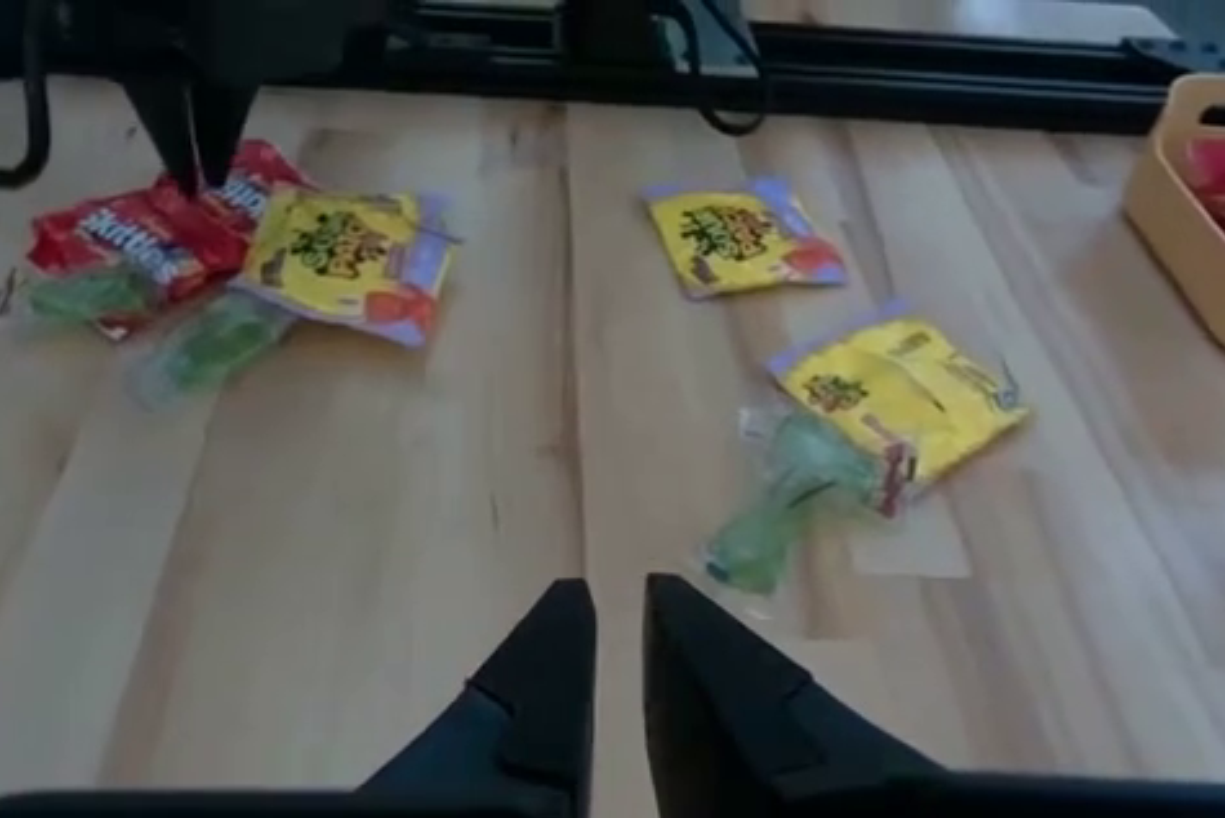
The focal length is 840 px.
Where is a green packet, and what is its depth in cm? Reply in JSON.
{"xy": [230, 334], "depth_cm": 33.7}
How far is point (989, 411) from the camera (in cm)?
32.6
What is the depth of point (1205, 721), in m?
0.26
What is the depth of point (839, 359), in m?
0.34
